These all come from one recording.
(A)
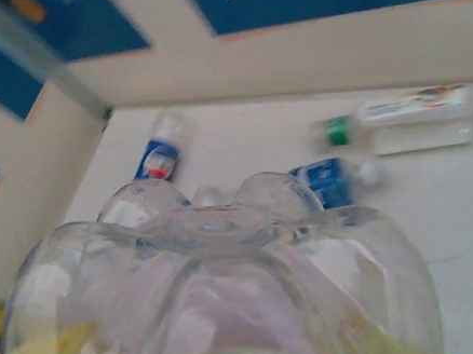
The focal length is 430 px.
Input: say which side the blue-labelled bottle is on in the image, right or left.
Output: right
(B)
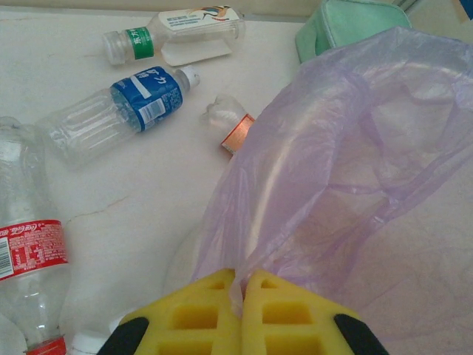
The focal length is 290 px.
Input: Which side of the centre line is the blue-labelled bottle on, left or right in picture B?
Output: left
